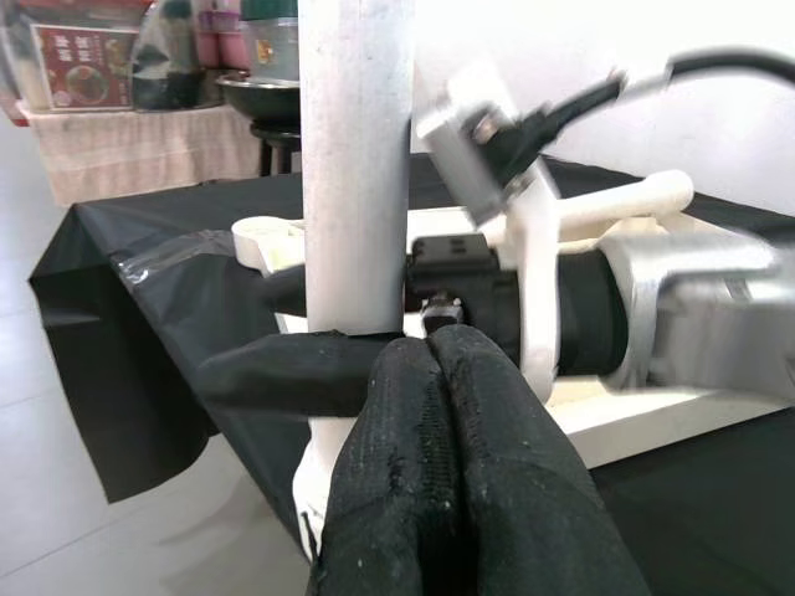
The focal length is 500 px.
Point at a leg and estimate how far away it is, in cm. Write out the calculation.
Location: (358, 163)
Edge pixels: (303, 167), (408, 167)
Span in the image = 408 - 303 = 105 px
Physical span ≈ 3.5 cm
Distance = focal length * physical span / span in the image = 500 * 3.5 / 105 = 16.7 cm
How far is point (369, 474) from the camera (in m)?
0.061
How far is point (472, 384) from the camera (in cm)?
7.2
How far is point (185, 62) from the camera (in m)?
1.103
